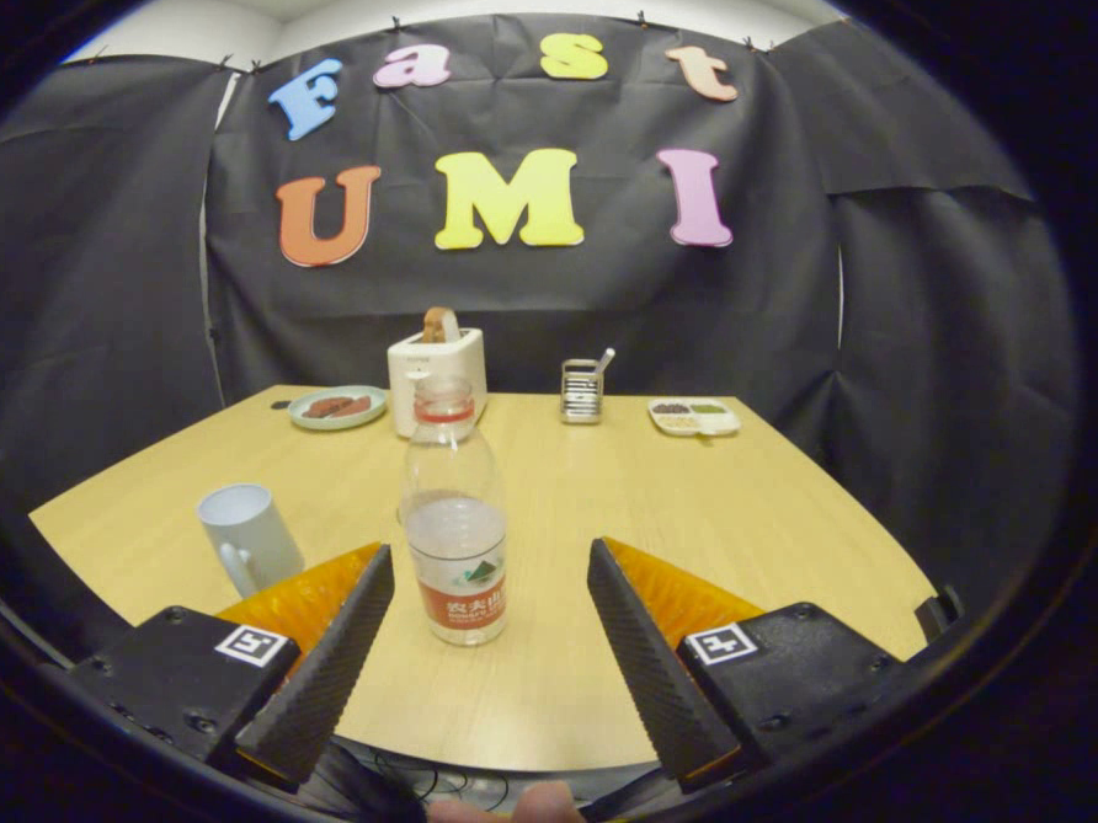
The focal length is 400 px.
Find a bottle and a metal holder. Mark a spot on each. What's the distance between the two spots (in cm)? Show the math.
Bottle: at (453, 511), depth ≈ 21.7 cm
Metal holder: at (579, 388), depth ≈ 69.8 cm
Offset in the image plane ≈ 19.9 cm
Depth offset = 69.8 - 21.7 = 48.1 cm
Total distance = sqrt(offset in the image plane^2 + depth offset^2) = sqrt(19.9^2 + 48.1^2) = 52.1 cm
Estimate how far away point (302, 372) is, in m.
1.09
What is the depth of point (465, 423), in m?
0.22
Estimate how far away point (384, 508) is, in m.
0.47
